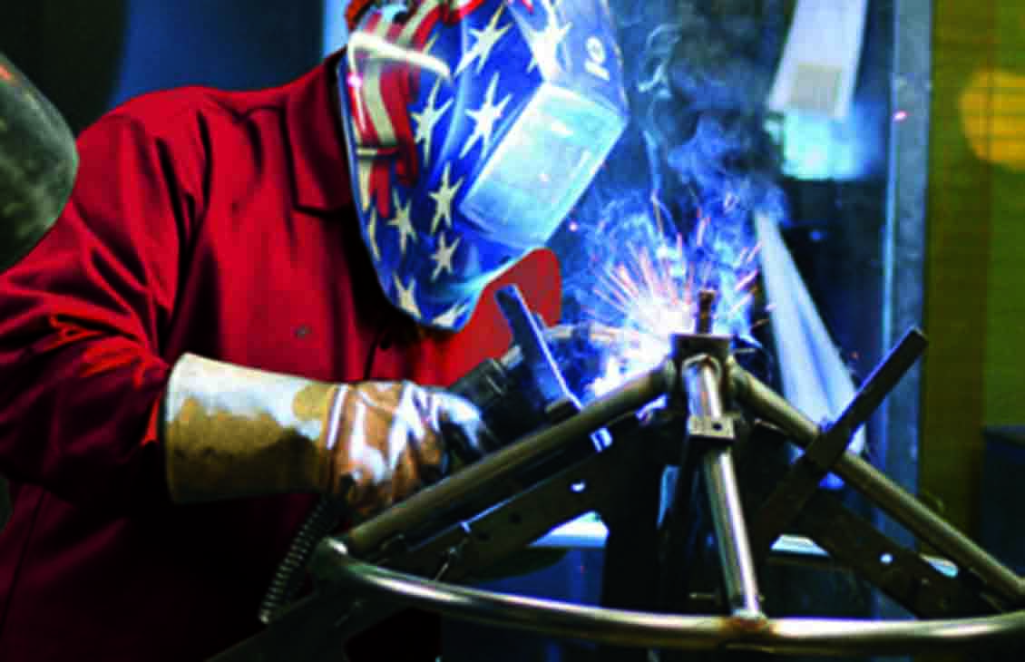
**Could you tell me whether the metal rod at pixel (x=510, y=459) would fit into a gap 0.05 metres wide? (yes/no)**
yes

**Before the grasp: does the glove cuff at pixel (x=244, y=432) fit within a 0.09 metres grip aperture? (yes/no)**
no

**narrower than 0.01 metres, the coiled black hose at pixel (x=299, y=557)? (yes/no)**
no

